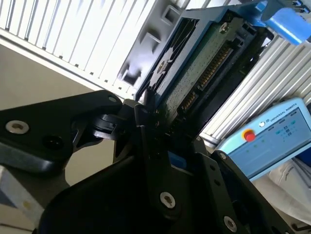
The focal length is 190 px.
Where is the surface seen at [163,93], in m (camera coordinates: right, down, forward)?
(0.006, -0.016, 0.136)

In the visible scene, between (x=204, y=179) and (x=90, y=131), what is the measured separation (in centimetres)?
6.4

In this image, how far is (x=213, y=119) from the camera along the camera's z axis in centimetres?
57.2

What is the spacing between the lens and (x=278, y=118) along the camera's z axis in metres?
0.543

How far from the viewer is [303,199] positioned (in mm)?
800

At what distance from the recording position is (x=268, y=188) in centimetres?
92.7

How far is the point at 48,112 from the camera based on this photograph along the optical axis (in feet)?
0.263

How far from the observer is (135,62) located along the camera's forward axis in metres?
0.473

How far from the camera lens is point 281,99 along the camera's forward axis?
0.546 metres

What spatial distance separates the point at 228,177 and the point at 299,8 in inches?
13.82

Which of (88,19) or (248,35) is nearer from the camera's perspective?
(248,35)

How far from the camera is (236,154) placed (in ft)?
1.952

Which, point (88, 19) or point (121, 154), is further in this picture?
point (88, 19)

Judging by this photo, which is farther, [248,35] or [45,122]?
[248,35]

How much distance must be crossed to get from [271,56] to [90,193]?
0.556 metres

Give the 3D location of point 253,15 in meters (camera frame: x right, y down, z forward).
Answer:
(0.049, -0.050, 0.094)

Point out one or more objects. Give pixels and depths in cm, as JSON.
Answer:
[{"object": "red button", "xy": [249, 136], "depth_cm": 54.3}]

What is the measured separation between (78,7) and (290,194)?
1.066m
